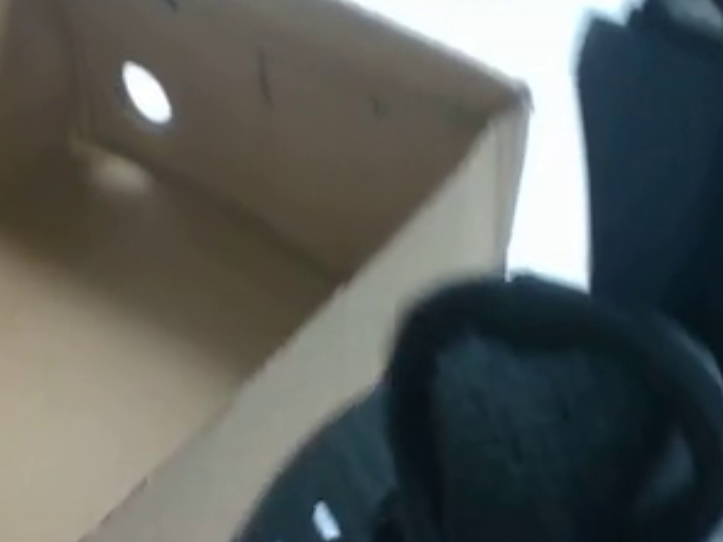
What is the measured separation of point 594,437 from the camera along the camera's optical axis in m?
0.20

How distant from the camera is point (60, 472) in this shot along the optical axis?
0.51m

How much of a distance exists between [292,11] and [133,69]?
0.320 feet

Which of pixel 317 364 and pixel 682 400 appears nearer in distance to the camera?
pixel 682 400

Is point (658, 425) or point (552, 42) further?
point (552, 42)

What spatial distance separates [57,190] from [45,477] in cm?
14.3

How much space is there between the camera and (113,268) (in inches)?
22.57

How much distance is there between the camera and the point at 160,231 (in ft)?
1.93

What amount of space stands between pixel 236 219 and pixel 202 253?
23 millimetres

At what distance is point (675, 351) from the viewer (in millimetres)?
192

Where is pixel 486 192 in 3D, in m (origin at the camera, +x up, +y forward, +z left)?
(0.024, 0.468, -0.038)

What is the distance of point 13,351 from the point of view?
54.4cm

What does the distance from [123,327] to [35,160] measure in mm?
95

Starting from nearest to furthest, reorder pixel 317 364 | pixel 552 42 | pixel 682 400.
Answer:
pixel 682 400 → pixel 317 364 → pixel 552 42

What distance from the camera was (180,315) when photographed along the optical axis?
557 mm

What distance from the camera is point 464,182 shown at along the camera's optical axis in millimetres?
449

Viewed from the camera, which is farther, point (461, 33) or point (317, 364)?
point (461, 33)

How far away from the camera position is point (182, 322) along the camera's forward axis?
0.56 m

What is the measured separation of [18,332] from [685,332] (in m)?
0.39

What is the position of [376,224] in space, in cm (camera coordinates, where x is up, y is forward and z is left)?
(1.7, 54.7, -0.5)

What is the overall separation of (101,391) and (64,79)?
0.459 ft

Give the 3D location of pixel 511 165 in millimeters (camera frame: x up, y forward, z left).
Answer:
(33, 478, -47)

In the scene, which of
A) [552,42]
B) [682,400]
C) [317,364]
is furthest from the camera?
[552,42]
